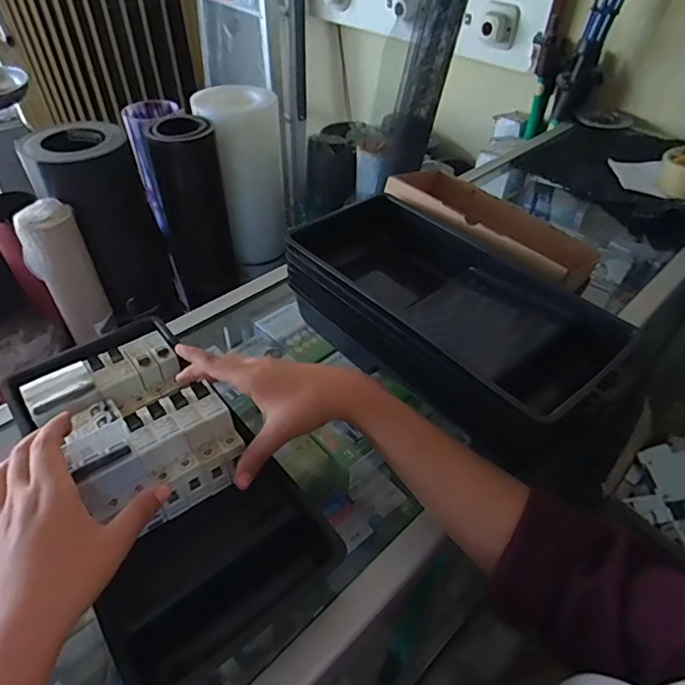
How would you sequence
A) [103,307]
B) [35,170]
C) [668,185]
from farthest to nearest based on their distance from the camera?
[103,307], [35,170], [668,185]

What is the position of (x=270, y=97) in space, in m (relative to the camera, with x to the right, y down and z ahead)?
(-0.207, -0.707, 1.424)

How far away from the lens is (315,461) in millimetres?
553

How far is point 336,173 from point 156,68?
154.8 centimetres

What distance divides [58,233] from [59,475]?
1.011 meters

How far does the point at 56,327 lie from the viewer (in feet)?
4.399

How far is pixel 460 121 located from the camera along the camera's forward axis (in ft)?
4.574

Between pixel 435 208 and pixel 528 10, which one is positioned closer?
pixel 435 208

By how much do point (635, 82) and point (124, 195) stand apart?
1291mm

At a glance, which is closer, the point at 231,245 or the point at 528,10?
the point at 528,10

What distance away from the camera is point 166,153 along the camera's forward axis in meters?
1.238

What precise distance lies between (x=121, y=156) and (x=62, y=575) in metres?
1.294

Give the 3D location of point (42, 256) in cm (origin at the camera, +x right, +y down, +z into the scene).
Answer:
(-68.0, -19.5, 111.9)

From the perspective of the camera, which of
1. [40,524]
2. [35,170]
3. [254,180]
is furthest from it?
[254,180]

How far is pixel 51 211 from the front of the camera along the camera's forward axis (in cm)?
110.2

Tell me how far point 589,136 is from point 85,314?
1.278m

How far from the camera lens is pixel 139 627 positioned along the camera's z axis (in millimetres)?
327

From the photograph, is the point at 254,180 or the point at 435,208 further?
the point at 254,180

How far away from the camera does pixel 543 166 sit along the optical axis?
0.911 meters

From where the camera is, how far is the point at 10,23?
1736 millimetres

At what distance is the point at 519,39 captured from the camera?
1181 millimetres

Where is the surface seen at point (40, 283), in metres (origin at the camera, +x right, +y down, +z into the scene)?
(-0.746, -0.146, 1.221)

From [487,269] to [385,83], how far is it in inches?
50.99
